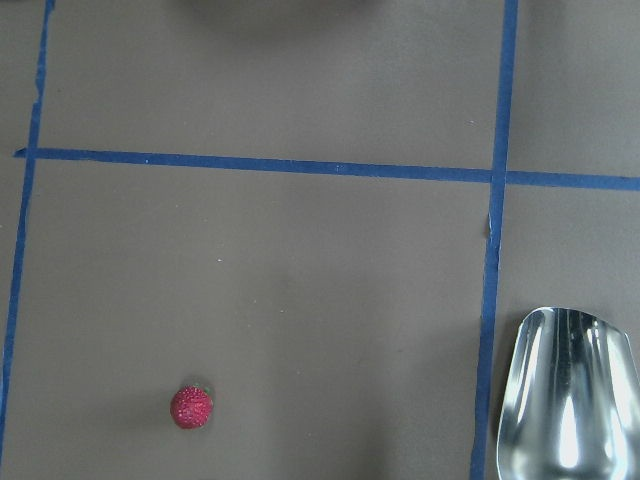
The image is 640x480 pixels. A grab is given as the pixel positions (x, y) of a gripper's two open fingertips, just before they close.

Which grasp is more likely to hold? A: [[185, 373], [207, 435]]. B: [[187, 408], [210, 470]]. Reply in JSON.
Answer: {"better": "A", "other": "finger_hits_object"}

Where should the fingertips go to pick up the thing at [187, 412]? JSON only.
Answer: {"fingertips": [[178, 375], [214, 433]]}

